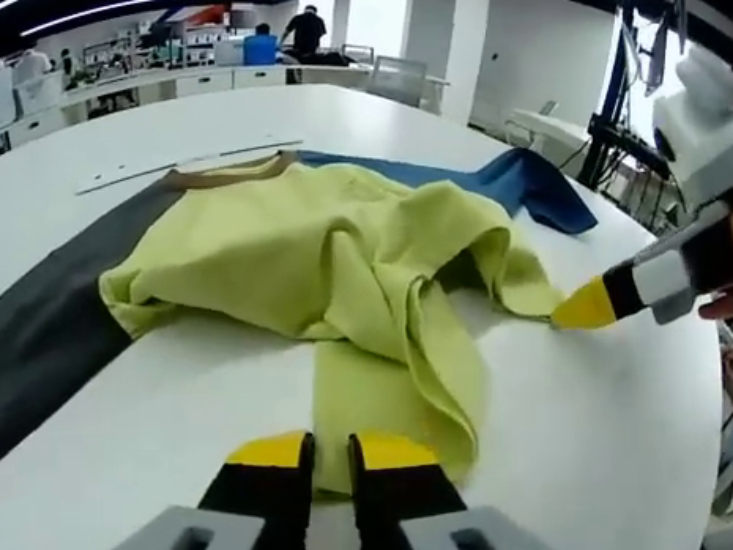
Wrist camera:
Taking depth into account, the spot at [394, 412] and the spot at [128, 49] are 6.41 m apart.
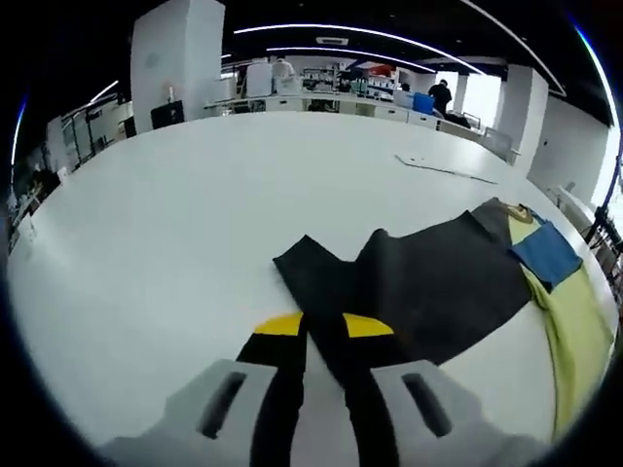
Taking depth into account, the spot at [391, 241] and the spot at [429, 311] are 0.07 m apart.
